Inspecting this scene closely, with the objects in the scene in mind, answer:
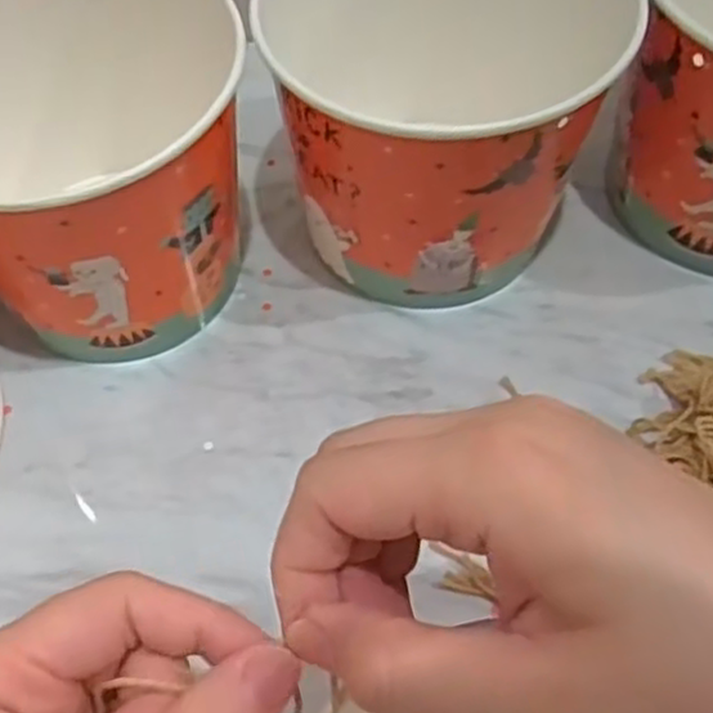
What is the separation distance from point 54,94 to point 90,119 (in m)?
0.023

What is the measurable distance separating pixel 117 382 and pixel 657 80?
28.9 centimetres

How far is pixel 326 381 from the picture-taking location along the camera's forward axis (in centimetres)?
42.8

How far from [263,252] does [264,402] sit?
0.095 m

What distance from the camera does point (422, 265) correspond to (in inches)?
16.41

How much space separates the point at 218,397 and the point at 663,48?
10.05 inches

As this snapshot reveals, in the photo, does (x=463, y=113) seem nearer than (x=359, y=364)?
No

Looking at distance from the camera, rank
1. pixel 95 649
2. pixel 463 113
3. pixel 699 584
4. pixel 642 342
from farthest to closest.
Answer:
1. pixel 463 113
2. pixel 642 342
3. pixel 95 649
4. pixel 699 584

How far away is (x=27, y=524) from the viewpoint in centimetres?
38.3

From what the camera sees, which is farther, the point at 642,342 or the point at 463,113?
the point at 463,113

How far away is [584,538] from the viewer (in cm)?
17.0

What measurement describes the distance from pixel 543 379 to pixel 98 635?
280 mm

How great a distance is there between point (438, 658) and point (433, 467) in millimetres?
39

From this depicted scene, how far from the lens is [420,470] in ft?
0.597

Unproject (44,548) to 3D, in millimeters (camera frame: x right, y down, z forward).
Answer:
(-142, 88, 377)

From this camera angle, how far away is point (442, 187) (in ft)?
1.192

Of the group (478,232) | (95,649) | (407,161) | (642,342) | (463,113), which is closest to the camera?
(95,649)

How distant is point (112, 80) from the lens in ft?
1.502

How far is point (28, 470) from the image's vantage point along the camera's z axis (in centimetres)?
39.7

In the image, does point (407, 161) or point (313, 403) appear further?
point (313, 403)

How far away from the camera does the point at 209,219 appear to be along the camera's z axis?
388 millimetres

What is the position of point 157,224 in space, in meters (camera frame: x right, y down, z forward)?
(-0.084, -0.056, 0.360)

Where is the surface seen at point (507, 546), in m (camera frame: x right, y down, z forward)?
(0.030, 0.038, 0.173)
